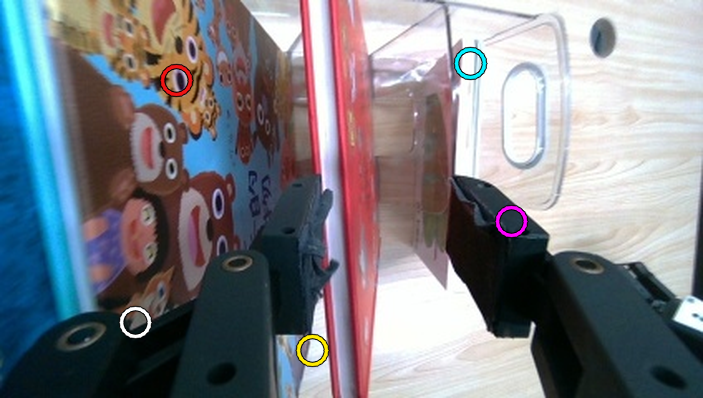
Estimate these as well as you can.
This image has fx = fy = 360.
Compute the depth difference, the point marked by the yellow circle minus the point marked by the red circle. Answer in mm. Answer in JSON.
{"value_mm": 254}
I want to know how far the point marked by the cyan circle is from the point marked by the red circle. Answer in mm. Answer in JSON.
{"value_mm": 198}
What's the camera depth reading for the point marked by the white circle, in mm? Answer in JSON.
{"value_mm": 74}
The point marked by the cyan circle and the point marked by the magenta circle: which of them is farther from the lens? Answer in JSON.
{"value": "point marked by the cyan circle"}
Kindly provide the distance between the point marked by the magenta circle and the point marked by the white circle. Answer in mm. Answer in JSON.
{"value_mm": 84}
